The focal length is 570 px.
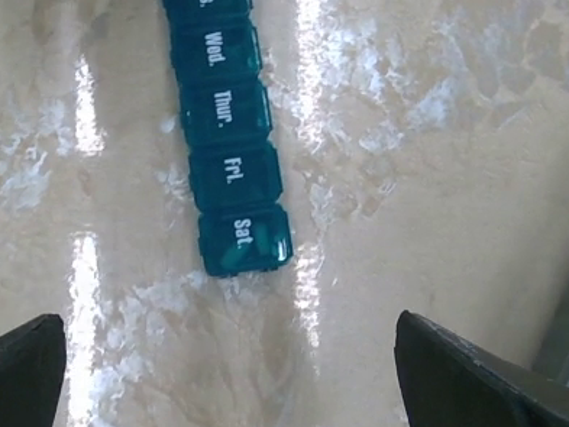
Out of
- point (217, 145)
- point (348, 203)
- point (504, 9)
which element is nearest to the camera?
point (217, 145)

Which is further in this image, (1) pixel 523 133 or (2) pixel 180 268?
(1) pixel 523 133

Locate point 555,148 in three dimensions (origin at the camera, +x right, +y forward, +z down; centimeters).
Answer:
(13.3, 29.6, -3.2)

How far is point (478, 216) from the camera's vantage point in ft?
0.942

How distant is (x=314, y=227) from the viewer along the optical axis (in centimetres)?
27.8

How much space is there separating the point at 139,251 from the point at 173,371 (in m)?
0.059

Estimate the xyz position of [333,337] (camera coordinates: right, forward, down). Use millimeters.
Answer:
(23, 271, 59)

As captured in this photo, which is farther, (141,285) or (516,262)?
(516,262)

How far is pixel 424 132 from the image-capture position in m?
0.290

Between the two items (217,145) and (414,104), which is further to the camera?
(414,104)

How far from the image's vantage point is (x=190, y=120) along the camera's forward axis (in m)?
0.255

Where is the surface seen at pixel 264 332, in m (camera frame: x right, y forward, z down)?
(-0.010, 0.268, 0.056)

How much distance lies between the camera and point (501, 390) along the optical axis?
9.5cm

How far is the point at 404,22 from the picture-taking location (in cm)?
29.8

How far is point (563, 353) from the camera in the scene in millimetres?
240

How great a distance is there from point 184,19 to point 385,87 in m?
0.103

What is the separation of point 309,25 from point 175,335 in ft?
0.544

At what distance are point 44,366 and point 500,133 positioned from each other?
0.806ft

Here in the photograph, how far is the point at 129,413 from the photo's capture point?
0.256 meters

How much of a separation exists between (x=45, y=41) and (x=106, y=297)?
13.0cm

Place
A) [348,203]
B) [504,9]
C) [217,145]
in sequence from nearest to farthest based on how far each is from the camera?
1. [217,145]
2. [348,203]
3. [504,9]

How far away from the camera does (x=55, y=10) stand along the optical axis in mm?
280
